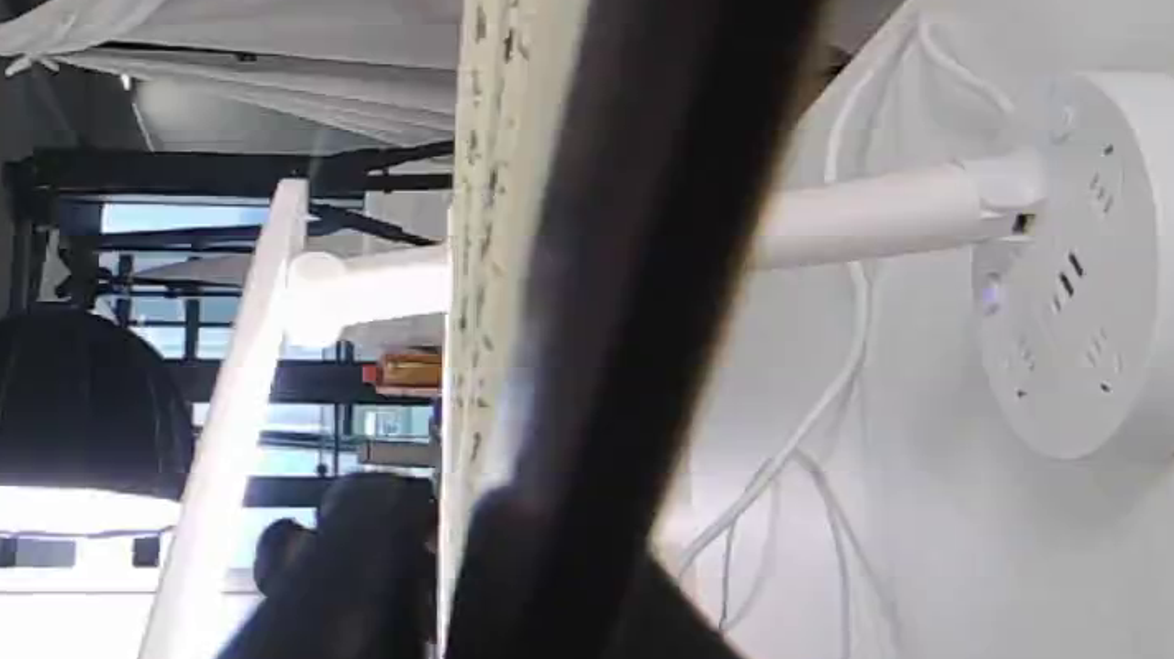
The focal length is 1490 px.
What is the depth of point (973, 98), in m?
0.706
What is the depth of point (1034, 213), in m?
0.575
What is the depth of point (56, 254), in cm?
461.2
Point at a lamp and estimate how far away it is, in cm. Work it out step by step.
Location: (40, 444)
Edges: (26, 536), (55, 306)
Apparent size = sqrt((55 - 26)^2 + (536 - 306)^2) = 232 px
True size: about 58.9 cm
Distance = focal length * true size / apparent size = 1490 * 58.9 / 232 = 378.3 cm
